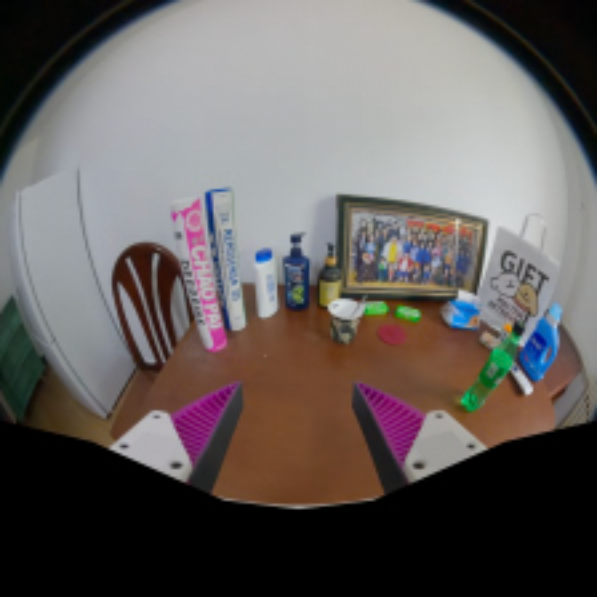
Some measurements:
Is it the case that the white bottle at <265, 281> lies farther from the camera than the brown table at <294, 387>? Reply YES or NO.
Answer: YES
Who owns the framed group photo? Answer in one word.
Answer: Unknown
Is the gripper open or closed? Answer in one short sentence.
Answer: The gripper is open.
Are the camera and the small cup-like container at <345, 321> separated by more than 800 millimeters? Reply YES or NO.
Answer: NO
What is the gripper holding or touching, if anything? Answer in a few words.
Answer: Nothing, it's empty
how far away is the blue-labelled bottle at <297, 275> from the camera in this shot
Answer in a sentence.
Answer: Measured from the camera, the blue-labelled bottle at <297, 275> is 688 millimeters away.
